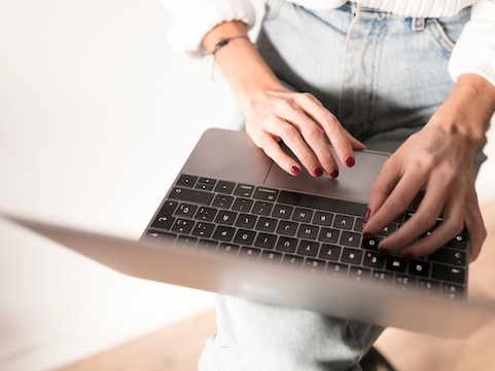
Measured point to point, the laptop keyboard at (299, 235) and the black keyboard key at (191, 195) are 10.7 cm apart.
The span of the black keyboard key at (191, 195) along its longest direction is 3.8 cm.
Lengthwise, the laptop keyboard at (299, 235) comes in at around 26.8 cm.
